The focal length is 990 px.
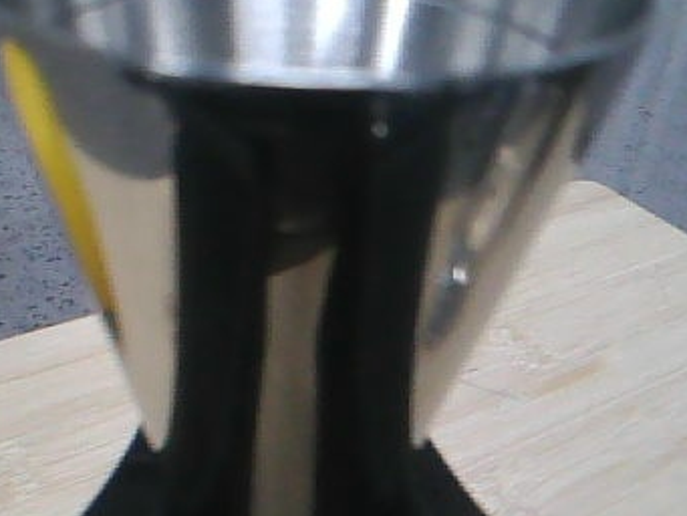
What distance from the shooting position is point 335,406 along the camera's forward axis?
73 millimetres

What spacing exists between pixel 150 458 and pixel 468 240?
42 millimetres

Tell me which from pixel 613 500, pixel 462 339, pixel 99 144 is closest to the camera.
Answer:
pixel 99 144

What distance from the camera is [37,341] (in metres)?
0.270

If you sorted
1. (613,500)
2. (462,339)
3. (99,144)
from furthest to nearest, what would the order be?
(613,500) → (462,339) → (99,144)

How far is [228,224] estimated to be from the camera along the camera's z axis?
60mm

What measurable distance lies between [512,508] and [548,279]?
4.18 inches

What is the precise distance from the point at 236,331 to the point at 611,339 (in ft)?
0.842

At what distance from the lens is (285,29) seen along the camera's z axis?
0.348 ft

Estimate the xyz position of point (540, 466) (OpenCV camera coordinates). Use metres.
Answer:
(0.049, 0.052, 0.257)

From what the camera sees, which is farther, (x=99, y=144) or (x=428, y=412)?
(x=428, y=412)

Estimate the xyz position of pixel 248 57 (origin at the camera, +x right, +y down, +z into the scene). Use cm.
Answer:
(-1.0, -2.1, 10.3)

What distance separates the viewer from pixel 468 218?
0.213ft

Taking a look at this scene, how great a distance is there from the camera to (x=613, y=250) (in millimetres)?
353

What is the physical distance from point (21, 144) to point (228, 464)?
1.155 feet

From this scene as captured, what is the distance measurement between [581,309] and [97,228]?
0.880 ft

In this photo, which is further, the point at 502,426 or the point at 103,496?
the point at 502,426

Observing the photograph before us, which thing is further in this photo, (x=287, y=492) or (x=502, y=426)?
(x=502, y=426)

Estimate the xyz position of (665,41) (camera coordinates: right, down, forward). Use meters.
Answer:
(0.194, -0.131, 0.608)

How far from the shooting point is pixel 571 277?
1.097 feet

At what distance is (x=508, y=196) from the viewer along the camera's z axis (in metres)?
0.067

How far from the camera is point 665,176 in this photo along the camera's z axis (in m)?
0.450
